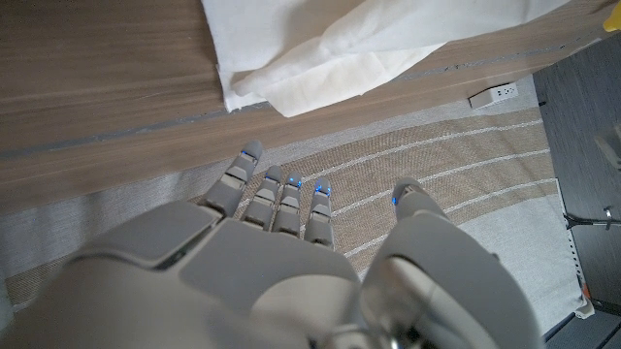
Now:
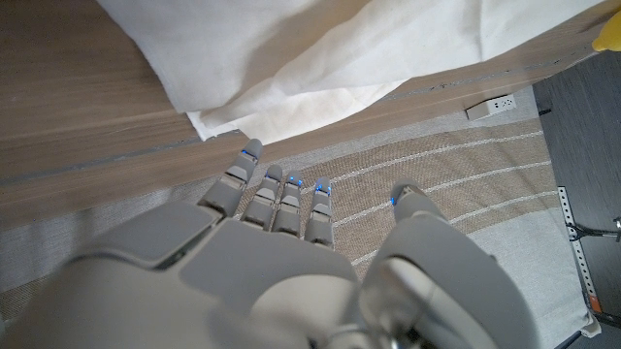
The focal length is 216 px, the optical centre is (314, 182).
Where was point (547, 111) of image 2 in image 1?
[543, 103]
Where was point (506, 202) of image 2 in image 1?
[507, 188]
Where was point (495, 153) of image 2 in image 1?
[496, 141]
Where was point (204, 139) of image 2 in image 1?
[229, 111]
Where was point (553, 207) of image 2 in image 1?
[551, 194]
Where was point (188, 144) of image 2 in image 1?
[210, 118]
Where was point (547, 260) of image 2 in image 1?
[545, 245]
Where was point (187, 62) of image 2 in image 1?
[239, 12]
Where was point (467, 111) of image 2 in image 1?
[470, 99]
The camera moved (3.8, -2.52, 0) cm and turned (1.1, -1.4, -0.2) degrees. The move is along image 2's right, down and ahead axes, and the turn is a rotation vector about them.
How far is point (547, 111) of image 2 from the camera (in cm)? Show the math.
In image 1: (543, 103)
Lens distortion: small
Without the rotation = (543, 103) rotated by (-1.1, 1.4, 0.2) degrees = (553, 106)
Parallax in x = 553 - 547 = 6 px, too small to triangulate
Depth by eye: about 144.8 cm
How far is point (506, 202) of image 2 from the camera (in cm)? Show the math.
In image 1: (507, 188)
Lens distortion: small
Without the rotation = (507, 188) rotated by (-1.1, 1.4, 0.2) degrees = (517, 193)
Parallax in x = 517 - 506 = 11 px
Pixels from centre = 517 - 314 = 203 px
Depth = (focal length * move right - pixels from centre * move ahead) / parallax = (216 * 3.8 - 203 * 0) / 11 = (820.8 - 0) / 11 = 820.8 / 11 = 74.6 cm
